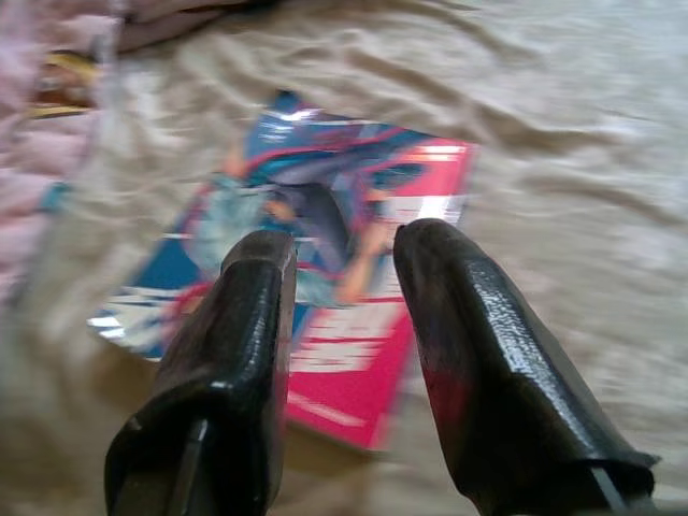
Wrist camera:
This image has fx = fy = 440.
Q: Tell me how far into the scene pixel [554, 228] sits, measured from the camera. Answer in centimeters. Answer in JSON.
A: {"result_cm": 24.1}
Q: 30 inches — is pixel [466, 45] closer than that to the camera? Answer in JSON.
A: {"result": true}
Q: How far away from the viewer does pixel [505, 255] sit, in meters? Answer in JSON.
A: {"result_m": 0.229}
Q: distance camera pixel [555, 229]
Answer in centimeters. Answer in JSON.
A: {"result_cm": 24.1}
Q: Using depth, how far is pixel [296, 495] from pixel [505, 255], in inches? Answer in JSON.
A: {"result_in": 6.1}
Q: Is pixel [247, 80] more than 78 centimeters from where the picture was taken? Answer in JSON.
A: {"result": false}
